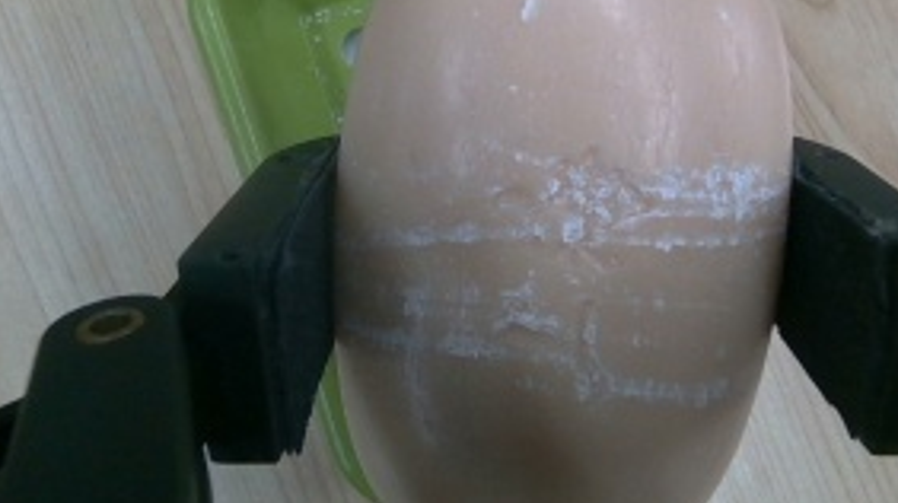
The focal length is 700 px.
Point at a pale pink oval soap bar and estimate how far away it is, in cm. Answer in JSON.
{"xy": [565, 154], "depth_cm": 7.7}
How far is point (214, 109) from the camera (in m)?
0.167
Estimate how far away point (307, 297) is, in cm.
7.8
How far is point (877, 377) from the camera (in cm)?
7.2
